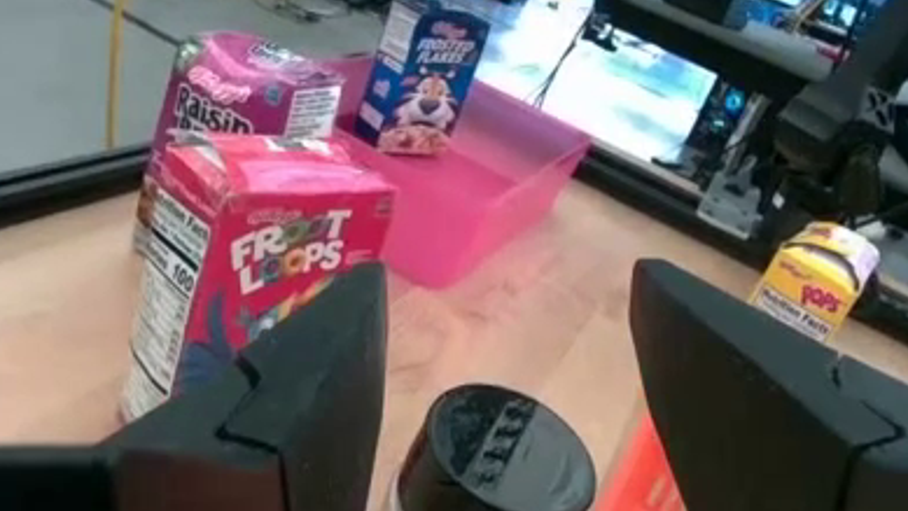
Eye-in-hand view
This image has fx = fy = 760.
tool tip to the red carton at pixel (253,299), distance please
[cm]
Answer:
16.5 cm
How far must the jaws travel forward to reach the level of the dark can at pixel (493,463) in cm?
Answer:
3.2 cm
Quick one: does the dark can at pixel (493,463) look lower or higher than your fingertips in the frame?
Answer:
lower
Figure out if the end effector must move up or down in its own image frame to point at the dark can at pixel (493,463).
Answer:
down
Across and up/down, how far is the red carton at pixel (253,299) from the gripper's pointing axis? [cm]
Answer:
left: 7.1 cm, then down: 7.8 cm
